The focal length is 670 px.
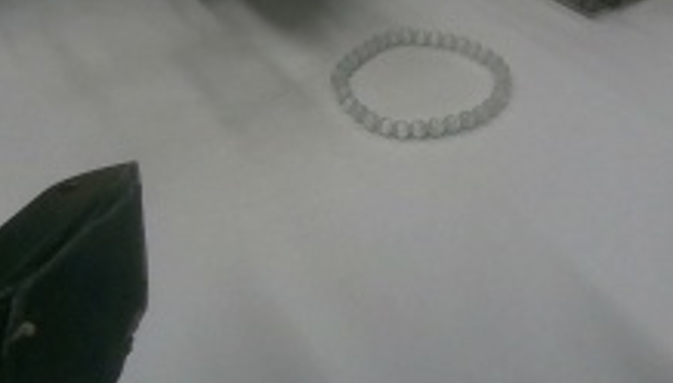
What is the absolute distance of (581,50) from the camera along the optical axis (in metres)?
0.26

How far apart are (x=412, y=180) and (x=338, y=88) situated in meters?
0.06

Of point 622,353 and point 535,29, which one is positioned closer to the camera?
point 622,353

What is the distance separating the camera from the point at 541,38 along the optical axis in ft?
0.86

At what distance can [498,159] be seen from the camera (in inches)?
8.48

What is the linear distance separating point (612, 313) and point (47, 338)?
0.14 metres

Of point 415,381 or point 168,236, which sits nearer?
point 415,381

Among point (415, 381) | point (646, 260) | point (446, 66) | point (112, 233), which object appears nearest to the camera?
point (112, 233)

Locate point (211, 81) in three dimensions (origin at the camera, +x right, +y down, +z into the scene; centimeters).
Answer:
(-4.7, -4.2, 25.4)

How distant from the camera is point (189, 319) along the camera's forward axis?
17.9 centimetres

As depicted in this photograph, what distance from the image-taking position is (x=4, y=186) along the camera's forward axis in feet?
0.72

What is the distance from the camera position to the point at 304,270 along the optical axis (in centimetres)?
18.8

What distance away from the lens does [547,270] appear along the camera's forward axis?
184 mm

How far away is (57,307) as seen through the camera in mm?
71

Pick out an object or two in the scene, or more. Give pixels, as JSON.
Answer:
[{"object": "bracelet", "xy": [424, 78]}]

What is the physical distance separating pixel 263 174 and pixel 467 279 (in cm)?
7.4

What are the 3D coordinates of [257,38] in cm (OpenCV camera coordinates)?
(-3.2, -6.3, 27.3)

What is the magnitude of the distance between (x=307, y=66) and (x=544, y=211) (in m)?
0.11
